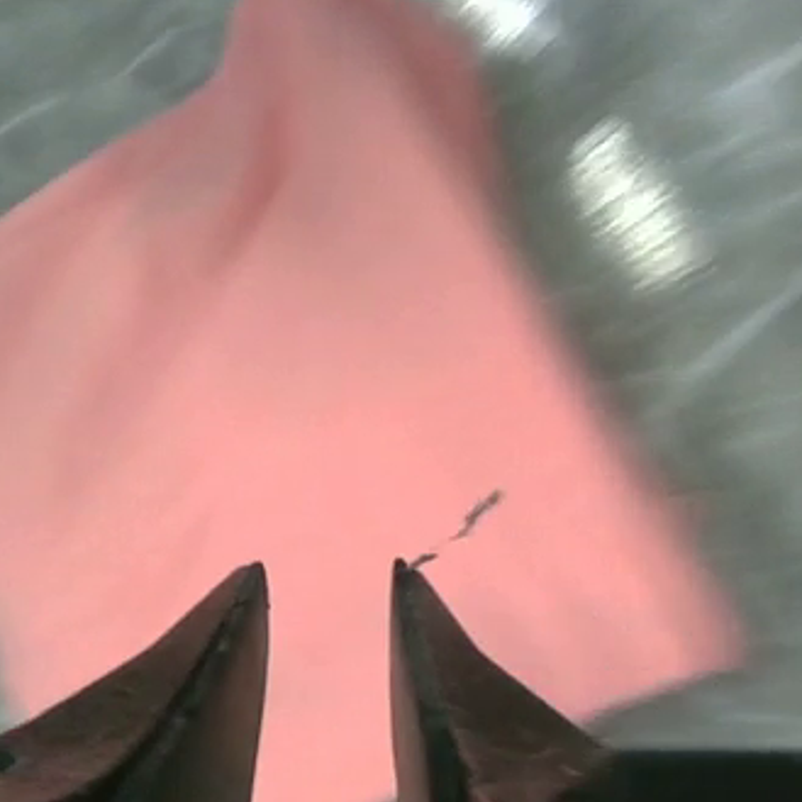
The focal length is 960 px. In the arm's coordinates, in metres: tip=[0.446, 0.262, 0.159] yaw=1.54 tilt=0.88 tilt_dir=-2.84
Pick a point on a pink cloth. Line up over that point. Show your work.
Pink cloth: at (257, 340)
Going straight down, the gripper lands at: (522, 507)
Offset right in the image ≈ -0.081 m
Offset up in the image ≈ 0.050 m
Image right, in the arm's axes = (cos(yaw), sin(yaw)) = (cos(1.54), sin(1.54)) = (0.031, 1.000)
Image up, in the arm's axes = (-sin(yaw), cos(yaw)) = (-1.000, 0.031)
Move = offset right × image right + offset up × image up = -0.081 × (0.031, 1.000) + 0.050 × (-1.000, 0.031) = (-0.053, -0.079) m
Target = tip + move = (0.446, 0.262) + (-0.053, -0.079) = (0.393, 0.183) m
Distance to move = √((-0.053)² + (-0.079)²) = 0.095 m
Lined up before moving (within 0.02 m)? 0.095 ≥ 0.02, so no
